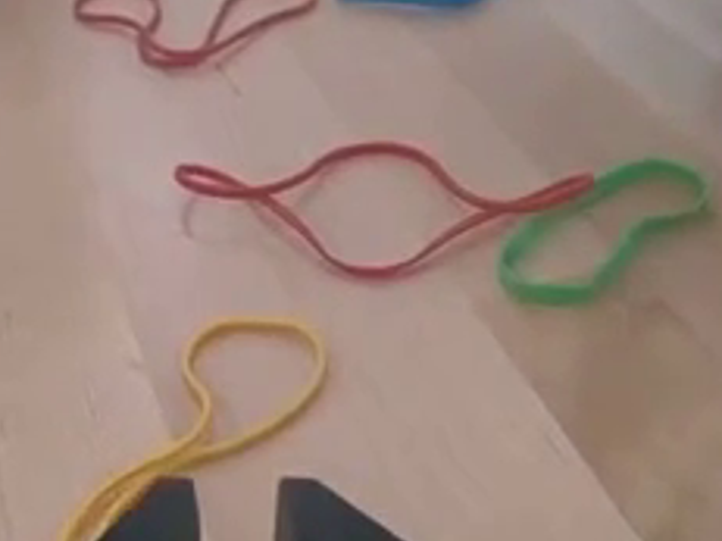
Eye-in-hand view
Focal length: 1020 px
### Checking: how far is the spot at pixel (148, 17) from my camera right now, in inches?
16.6 in.

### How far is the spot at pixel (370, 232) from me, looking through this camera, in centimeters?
32.2 cm.

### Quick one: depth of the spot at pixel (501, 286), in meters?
0.306 m.

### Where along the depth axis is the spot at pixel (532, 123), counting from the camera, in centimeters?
36.4 cm.

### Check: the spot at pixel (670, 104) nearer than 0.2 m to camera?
No.

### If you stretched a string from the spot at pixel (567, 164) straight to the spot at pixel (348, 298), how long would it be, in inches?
3.6 in.

